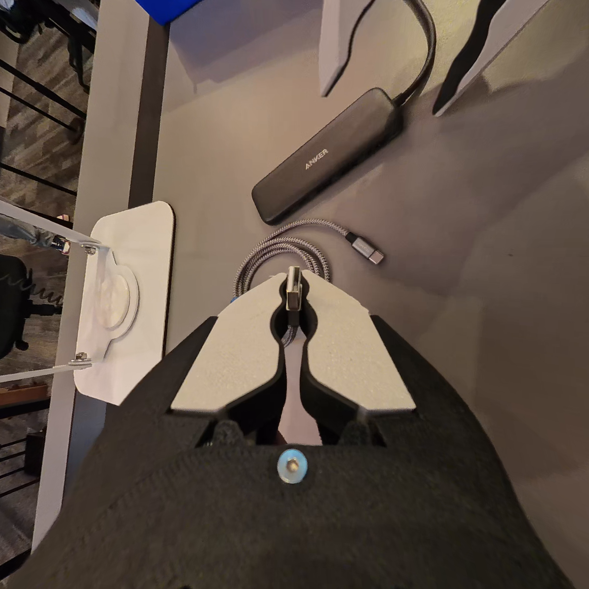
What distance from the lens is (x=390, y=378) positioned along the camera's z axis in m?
0.070

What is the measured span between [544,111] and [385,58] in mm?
111

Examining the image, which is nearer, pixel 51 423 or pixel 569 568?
pixel 569 568

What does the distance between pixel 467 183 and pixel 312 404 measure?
161 millimetres

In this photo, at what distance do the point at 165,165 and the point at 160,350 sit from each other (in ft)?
0.686

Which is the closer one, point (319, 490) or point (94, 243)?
point (319, 490)

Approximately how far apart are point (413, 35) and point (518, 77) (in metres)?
0.079

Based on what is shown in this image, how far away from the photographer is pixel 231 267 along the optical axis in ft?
0.740

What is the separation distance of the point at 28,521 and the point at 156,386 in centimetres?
314.6

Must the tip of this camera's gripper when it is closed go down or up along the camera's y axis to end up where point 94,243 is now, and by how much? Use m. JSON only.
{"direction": "up", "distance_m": 0.049}

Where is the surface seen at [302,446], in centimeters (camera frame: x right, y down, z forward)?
(0.2, 3.2, 5.2)

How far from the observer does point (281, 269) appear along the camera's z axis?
0.202m

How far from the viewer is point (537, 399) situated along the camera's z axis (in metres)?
0.126

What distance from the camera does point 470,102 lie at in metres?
0.154

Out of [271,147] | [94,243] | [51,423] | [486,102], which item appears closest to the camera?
[486,102]

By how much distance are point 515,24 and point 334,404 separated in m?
0.177

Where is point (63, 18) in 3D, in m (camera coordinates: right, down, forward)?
(-1.402, -1.676, 1.503)

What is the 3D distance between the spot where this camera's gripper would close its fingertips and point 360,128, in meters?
0.119

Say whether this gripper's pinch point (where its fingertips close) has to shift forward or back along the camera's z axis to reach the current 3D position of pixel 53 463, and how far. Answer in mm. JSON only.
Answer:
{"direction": "forward", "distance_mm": 181}

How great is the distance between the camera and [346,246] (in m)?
0.180

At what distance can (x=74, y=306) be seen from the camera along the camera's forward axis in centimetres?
34.3

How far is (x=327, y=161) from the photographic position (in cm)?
18.2

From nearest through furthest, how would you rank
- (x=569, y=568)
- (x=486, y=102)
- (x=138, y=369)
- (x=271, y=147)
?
(x=569, y=568) → (x=486, y=102) → (x=271, y=147) → (x=138, y=369)

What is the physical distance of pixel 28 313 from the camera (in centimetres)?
131.0

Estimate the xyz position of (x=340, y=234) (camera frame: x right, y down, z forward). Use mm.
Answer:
(34, -44, 183)

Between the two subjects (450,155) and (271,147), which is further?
(271,147)

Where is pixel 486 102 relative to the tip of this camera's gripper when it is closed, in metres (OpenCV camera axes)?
(0.116, -0.106, 0.007)
